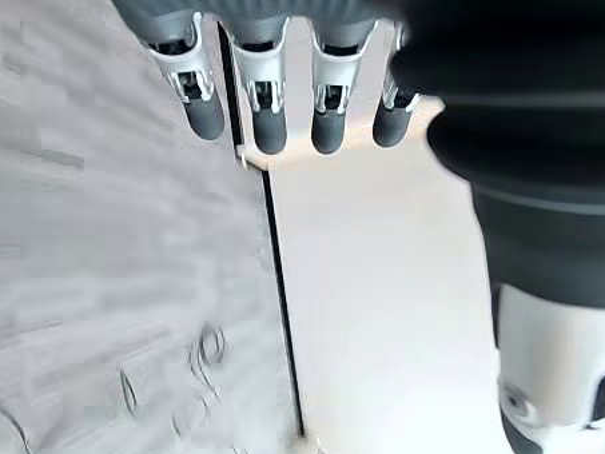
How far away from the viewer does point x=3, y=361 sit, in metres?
About 0.674 m.

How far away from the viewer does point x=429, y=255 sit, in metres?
About 1.886 m.

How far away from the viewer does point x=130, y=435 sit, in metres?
About 0.896 m.

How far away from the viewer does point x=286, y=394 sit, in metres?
About 1.910 m.

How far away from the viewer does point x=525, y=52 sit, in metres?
About 0.060 m.

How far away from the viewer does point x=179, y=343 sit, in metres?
About 1.149 m.

